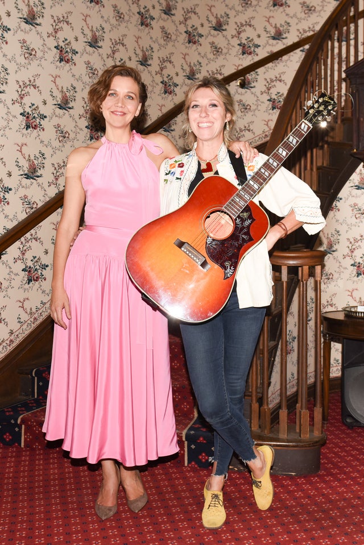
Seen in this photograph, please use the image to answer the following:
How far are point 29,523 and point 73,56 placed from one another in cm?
293

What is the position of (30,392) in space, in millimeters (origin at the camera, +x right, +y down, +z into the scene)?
(-944, 747, 3408)

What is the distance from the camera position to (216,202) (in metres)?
1.85

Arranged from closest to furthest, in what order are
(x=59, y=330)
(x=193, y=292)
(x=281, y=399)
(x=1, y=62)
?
1. (x=193, y=292)
2. (x=59, y=330)
3. (x=281, y=399)
4. (x=1, y=62)

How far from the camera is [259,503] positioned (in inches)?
85.8

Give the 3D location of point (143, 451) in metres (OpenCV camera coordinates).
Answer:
(-0.15, 0.69, 2.12)

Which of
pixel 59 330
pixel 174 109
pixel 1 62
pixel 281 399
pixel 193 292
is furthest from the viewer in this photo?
pixel 174 109

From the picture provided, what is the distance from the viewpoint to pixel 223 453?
209cm

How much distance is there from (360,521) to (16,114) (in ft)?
9.41

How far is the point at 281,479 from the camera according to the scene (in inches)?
97.7

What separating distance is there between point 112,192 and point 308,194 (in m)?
0.72

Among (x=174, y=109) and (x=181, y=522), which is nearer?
(x=181, y=522)

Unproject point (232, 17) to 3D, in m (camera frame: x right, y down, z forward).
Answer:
(0.44, -2.25, 4.84)

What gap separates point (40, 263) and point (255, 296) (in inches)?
81.0

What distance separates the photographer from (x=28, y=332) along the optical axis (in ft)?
11.6

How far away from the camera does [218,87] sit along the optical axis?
6.25 feet

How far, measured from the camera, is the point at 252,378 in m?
2.57

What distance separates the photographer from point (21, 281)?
3449 mm

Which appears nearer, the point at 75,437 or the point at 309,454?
the point at 75,437

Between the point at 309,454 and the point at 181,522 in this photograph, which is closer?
the point at 181,522

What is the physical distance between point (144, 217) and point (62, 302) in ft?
1.48

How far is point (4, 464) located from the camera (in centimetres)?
269

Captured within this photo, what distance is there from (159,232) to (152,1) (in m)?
3.38
